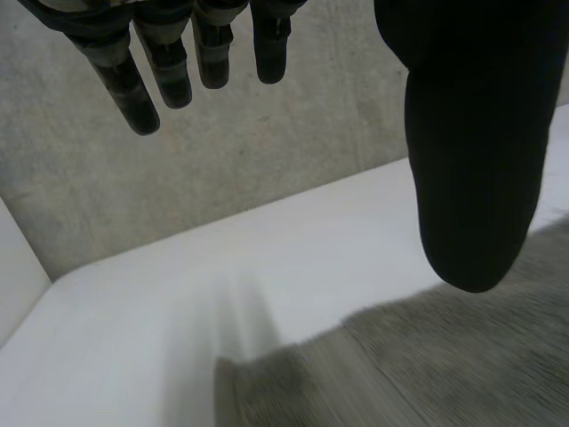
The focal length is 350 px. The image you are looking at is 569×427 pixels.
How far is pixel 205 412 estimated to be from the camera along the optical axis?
0.775ft

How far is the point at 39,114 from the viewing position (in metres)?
0.500

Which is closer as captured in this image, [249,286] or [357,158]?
[249,286]

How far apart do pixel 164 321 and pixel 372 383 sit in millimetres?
220

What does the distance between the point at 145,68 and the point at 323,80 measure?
28.1 cm

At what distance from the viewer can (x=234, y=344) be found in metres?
0.295

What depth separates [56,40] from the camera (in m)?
0.479

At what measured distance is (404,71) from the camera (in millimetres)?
617

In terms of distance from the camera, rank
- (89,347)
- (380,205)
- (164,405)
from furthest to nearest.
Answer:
(380,205) > (89,347) > (164,405)

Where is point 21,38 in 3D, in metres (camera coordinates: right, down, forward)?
(-0.357, -0.241, 0.469)

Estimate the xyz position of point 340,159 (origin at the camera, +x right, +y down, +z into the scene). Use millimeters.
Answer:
(101, -103, 636)

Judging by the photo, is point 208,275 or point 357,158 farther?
point 357,158

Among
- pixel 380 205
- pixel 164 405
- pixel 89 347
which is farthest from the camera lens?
pixel 380 205

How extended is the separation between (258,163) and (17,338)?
1.336 ft

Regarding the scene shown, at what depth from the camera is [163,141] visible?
552mm

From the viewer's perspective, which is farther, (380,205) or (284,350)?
(380,205)

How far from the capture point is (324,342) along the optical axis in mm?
272

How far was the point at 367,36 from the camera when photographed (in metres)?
0.582

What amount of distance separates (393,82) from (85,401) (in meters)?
0.624

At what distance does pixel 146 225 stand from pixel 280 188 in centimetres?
23.7

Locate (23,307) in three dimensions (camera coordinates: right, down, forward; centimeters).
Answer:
(-34.9, 12.1, 46.1)

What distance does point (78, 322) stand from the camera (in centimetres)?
39.9

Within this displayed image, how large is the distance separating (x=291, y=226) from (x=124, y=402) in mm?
301
